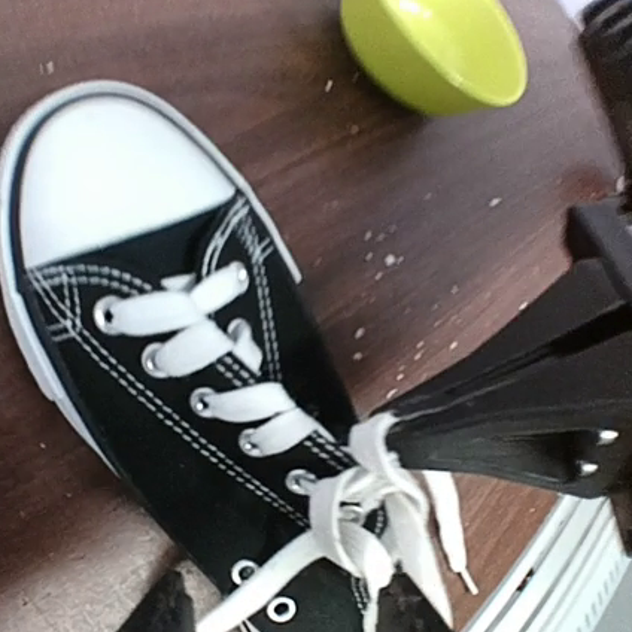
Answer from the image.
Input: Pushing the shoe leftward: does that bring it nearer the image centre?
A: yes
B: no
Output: B: no
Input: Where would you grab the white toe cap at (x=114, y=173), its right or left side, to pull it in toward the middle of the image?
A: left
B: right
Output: B: right
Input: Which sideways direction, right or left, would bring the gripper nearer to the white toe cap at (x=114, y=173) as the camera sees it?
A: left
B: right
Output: A: left
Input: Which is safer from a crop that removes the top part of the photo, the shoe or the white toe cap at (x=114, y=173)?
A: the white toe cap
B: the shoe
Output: B: the shoe
